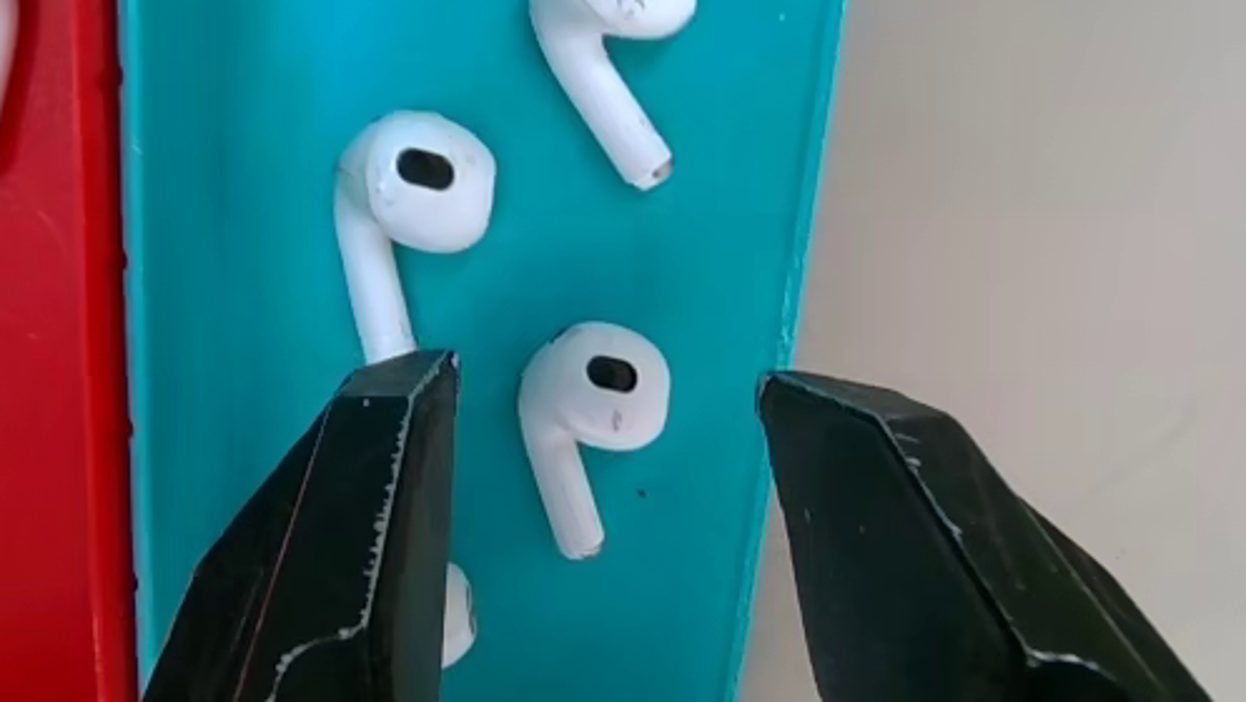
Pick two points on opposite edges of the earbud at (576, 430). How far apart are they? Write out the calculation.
Real span ≈ 2.4 cm
Edges: (542, 495), (630, 330)
Span in the image = √((630 - 542)² + (495 - 330)²) = 187 px
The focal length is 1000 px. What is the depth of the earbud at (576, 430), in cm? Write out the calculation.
Depth = focal length × real span / span in the image = 1000 × 2.4 / 187 = 12.8 cm
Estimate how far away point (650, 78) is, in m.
0.118
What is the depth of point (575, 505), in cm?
12.7
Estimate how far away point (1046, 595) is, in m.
0.065
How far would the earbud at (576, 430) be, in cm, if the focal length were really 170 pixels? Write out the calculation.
Depth = focal length × real span / span in the image = 170 × 2.4 / 187 = 2.2 cm
